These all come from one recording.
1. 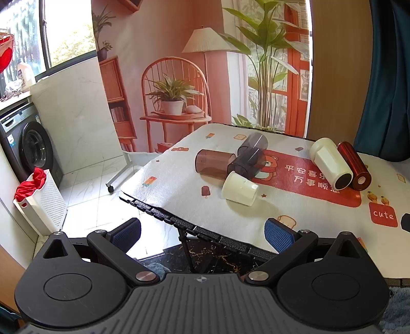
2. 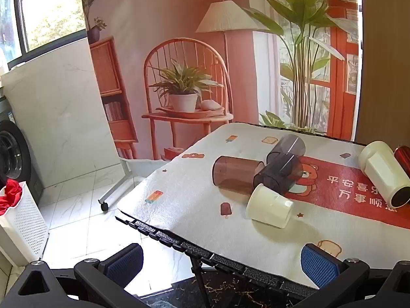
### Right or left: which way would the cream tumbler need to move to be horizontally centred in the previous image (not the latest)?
left

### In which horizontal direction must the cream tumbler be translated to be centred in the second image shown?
left

